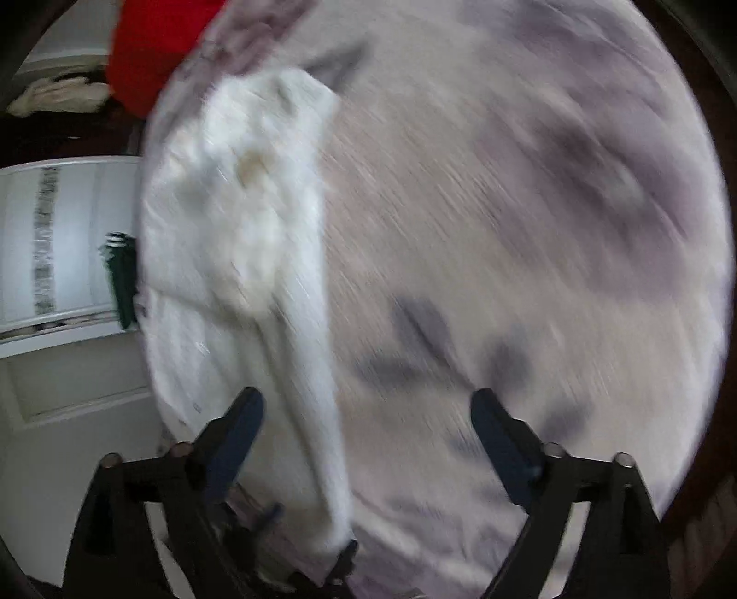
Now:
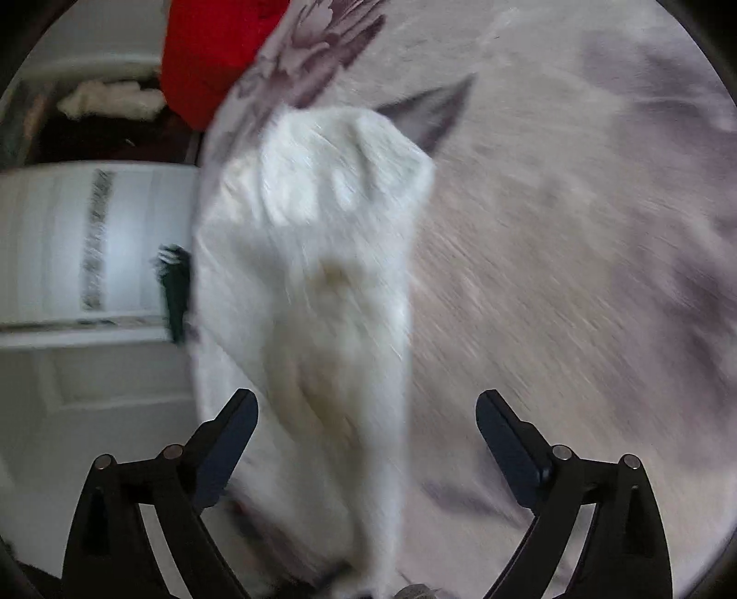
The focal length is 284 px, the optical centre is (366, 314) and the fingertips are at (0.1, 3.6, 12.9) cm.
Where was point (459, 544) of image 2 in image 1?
[401, 430]
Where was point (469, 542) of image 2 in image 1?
[410, 422]
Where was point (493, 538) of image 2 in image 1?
[429, 409]
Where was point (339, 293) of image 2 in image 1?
[262, 185]
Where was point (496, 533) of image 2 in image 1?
[430, 401]
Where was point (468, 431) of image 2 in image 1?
[376, 291]
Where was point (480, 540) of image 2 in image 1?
[420, 417]
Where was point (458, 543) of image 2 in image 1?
[399, 427]
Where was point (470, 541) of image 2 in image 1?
[410, 421]
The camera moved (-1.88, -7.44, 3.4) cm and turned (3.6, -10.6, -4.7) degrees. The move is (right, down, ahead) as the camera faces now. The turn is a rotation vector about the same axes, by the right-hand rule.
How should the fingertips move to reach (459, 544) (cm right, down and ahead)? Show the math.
Match in image 1: (401, 430)
Lens distortion: too large to triangulate
Depth by eye ≈ 15.3 cm
Right of the camera ≈ 7.0 cm
Down from the camera ≈ 17.5 cm
From the fingertips = (right, down, depth) - fingertips = (7.0, 17.5, 15.3) - (0.1, 3.6, 12.9) = (6.9, 13.9, 2.4) cm
Between the fingers? no
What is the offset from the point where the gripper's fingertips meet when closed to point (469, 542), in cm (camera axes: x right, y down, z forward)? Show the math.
Match in image 1: (410, 422)
Lens distortion: too large to triangulate
Depth by eye ≈ 14.8 cm
Right of the camera ≈ 7.5 cm
Down from the camera ≈ 16.8 cm
From the fingertips = (right, down, depth) - fingertips = (7.5, 16.8, 14.8) - (0.1, 3.6, 12.9) = (7.4, 13.2, 1.9) cm
Between the fingers? no
